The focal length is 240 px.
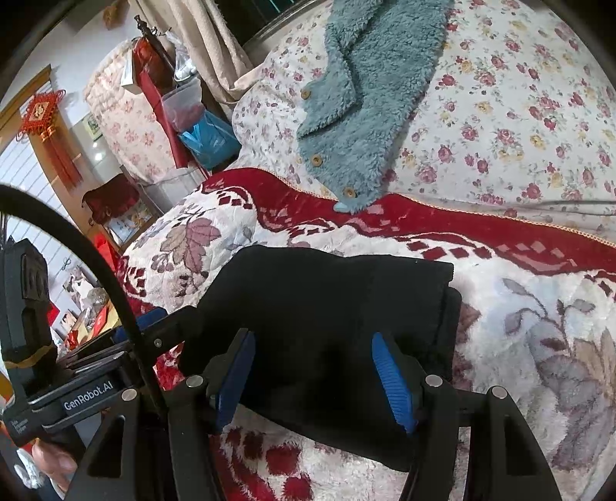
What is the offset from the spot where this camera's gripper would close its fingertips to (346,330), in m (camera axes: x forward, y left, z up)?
(0.017, -0.022, 0.000)

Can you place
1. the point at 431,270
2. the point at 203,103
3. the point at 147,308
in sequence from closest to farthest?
the point at 431,270 < the point at 147,308 < the point at 203,103

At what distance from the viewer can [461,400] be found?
0.061 m

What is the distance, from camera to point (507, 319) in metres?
0.153

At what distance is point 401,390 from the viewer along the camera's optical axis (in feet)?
0.234

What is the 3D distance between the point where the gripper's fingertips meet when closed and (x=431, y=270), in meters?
0.091

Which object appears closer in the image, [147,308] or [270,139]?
[147,308]

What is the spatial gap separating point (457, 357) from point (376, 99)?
0.427m

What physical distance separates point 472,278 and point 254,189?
502mm

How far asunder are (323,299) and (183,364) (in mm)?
149

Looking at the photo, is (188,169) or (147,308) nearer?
(147,308)

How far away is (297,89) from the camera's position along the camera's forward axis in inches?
18.92

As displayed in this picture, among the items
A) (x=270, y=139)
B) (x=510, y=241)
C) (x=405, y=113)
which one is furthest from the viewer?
(x=270, y=139)

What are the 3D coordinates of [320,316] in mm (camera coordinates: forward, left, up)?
(160, -7, -30)

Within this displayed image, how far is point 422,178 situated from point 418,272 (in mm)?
284

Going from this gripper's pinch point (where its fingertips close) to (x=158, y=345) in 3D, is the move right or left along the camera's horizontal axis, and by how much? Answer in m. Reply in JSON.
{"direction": "left", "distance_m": 0.086}

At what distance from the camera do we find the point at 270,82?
1.720ft

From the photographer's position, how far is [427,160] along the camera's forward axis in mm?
329

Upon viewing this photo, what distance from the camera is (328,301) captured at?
0.164m

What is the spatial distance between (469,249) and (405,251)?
8.4 cm

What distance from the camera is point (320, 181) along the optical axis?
20.07 inches

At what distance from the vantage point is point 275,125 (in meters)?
0.578

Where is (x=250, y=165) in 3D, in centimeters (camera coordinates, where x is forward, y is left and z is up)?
(69.2, 19.4, 34.9)

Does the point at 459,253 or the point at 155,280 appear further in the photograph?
the point at 155,280

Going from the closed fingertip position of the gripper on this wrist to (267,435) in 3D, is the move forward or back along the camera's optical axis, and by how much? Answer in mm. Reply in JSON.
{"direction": "forward", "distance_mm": 41}

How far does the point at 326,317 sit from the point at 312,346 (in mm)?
21

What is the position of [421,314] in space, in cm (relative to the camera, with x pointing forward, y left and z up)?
(13.4, -6.8, -2.5)
